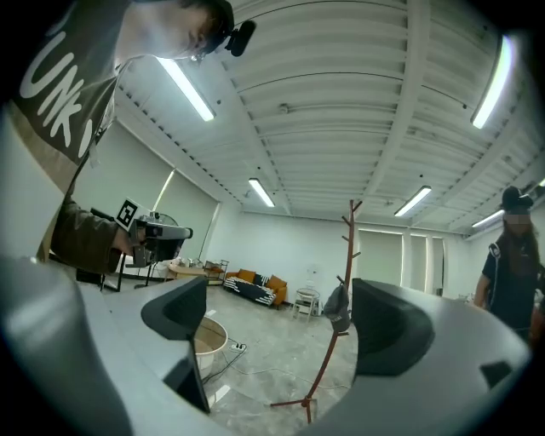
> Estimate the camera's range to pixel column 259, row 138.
The depth is 184.7 centimetres.
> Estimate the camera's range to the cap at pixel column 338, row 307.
The depth is 59.7 centimetres.
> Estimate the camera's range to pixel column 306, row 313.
The depth is 280.0 centimetres.
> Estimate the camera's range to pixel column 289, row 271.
The depth is 359.3 centimetres.
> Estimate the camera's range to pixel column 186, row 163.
The depth is 260.8 centimetres.
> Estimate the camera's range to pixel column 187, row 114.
The depth is 153.5 centimetres.
